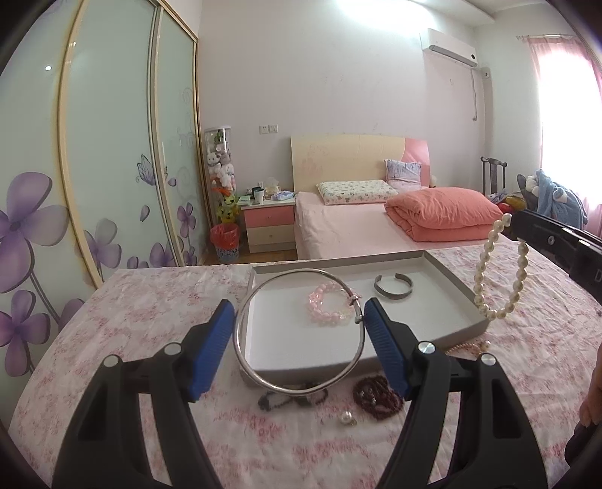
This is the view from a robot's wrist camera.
Q1. Say the depth of pixel [405, 90]. (Unit: m) A rough figure will do. Number only.
A1. 1.9

Q2. Estimate depth: pixel [379, 265]. (Unit: m) A rough figure will do. Number only.
A2. 0.4

Q3. What's the additional depth of pixel [333, 64] compared with pixel [404, 245]? (Unit: m) A rough figure will do. Number only.
A3. 0.6

Q4. In this photo, does pixel [152, 107] lie less than 2 m from the point the shot was taken from? Yes or no?
A4. yes

Q5. More than 4 m between the camera and pixel [376, 181]? Yes or no?
A5. no

Q6. How much distance separates the camera from pixel [438, 155]? (Unit: m) A rough figure will do. Number only.
A6. 2.2

